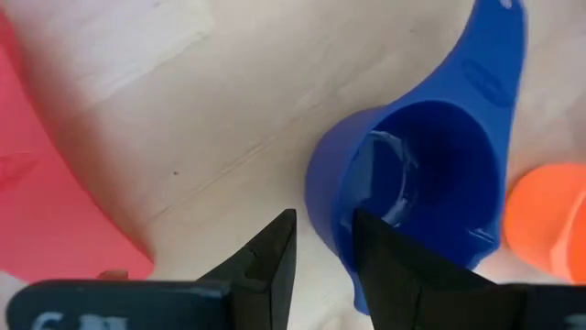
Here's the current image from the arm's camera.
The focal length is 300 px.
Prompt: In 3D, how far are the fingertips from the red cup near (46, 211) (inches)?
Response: ~3.4 in

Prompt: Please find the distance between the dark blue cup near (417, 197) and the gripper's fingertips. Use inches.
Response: ~2.6 in

